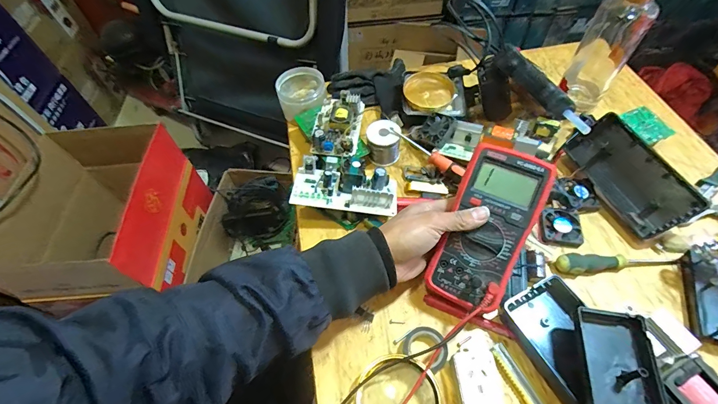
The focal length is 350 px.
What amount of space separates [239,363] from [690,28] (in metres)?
1.741

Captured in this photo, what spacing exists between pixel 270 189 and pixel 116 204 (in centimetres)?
40.7

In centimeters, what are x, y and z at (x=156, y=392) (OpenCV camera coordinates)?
(-15.4, 14.5, 26.5)

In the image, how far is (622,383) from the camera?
1.105 feet

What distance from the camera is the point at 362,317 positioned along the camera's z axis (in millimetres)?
432

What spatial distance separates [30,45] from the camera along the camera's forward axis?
97.2cm

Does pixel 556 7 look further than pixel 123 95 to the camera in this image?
No

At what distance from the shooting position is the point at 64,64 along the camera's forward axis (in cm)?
114.5

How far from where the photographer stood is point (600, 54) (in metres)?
0.529

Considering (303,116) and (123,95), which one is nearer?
(303,116)

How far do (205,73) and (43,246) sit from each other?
605 mm

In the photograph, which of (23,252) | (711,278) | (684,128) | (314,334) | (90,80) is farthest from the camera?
(90,80)

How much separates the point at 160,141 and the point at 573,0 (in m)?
1.292

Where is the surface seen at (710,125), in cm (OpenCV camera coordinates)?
(114.8, -25.0, 114.1)

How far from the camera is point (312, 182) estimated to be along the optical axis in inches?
19.66

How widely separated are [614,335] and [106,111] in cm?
165.8

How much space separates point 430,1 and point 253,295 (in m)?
1.184

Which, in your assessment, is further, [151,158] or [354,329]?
[151,158]

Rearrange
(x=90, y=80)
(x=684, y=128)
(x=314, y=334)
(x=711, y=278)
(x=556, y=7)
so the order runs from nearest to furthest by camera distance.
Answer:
(x=314, y=334)
(x=711, y=278)
(x=684, y=128)
(x=556, y=7)
(x=90, y=80)

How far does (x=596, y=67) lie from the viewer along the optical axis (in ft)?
1.770

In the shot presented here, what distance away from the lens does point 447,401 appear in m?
0.380

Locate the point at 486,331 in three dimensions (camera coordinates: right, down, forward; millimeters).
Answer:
(150, 151, 410)

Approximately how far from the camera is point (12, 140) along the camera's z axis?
2.392 feet
